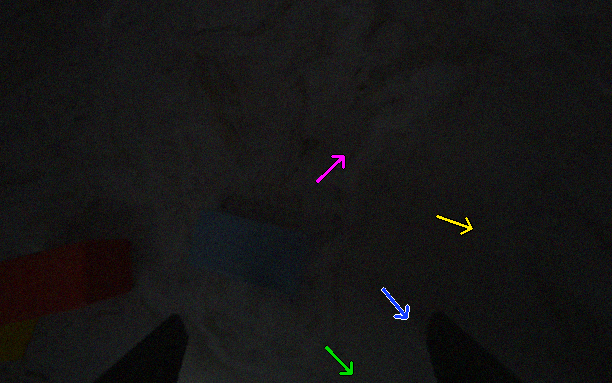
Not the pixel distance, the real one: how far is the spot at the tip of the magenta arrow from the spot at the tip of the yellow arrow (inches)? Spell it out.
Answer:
three inches
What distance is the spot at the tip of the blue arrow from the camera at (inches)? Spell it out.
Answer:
five inches
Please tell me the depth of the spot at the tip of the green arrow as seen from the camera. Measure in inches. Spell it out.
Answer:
five inches
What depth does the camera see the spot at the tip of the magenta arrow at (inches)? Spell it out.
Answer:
six inches
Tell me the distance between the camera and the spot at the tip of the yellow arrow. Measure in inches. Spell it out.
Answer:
five inches
